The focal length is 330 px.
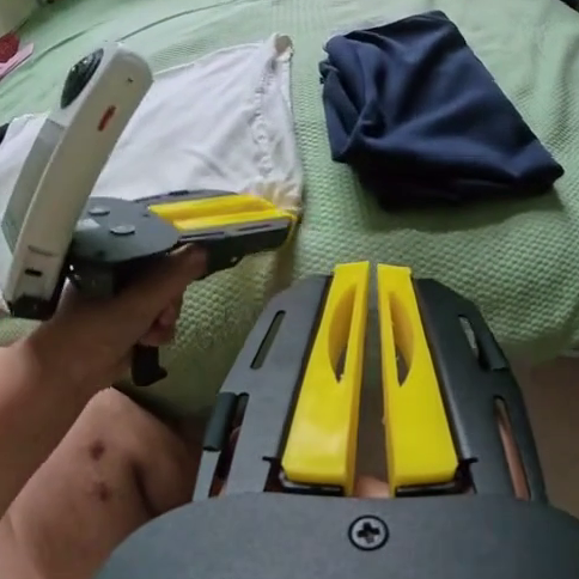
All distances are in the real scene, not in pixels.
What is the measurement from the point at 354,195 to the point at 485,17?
547 mm

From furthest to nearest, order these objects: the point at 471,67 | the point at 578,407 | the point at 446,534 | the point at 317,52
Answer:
the point at 578,407 > the point at 317,52 > the point at 471,67 > the point at 446,534

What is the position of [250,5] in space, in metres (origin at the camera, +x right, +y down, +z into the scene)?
(-0.120, -0.574, 0.550)

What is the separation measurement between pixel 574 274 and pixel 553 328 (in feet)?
0.20

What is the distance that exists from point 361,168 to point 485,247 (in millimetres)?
134

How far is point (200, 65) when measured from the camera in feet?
1.50

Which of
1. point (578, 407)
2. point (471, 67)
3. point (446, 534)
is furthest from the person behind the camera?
point (578, 407)

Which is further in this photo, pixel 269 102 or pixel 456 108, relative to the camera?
pixel 269 102

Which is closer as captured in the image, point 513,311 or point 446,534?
point 446,534

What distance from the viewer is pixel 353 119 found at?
0.933ft

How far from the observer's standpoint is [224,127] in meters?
0.36

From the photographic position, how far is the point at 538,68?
33.7 centimetres

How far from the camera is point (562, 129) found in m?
0.29

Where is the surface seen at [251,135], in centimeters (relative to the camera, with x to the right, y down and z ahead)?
(-4.7, -16.4, 34.4)

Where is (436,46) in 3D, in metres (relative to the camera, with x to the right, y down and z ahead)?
(0.161, -0.302, 0.315)

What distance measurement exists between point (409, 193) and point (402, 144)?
44 millimetres

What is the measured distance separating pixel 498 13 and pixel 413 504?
804 mm

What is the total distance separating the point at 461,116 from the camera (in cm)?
28.6

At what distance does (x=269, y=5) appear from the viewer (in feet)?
1.74

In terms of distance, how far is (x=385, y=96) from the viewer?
0.30 metres

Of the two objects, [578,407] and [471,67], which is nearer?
[471,67]

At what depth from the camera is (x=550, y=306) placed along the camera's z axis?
250mm

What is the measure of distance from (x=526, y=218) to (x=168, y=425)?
0.44 meters
